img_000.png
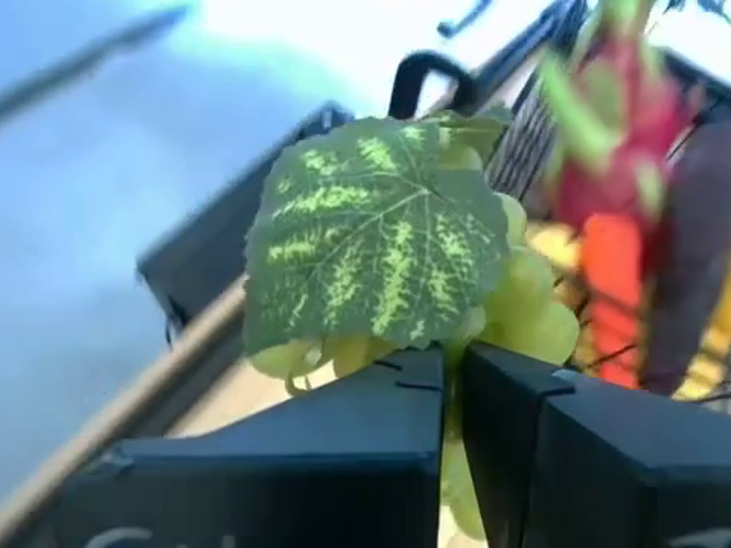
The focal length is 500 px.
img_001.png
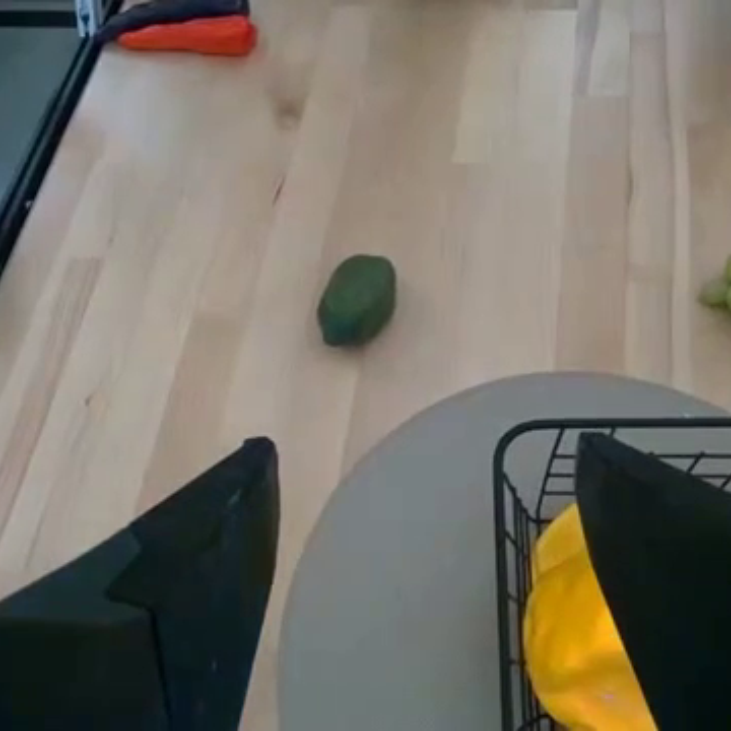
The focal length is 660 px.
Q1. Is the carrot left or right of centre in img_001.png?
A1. Left

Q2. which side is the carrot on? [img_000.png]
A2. Right

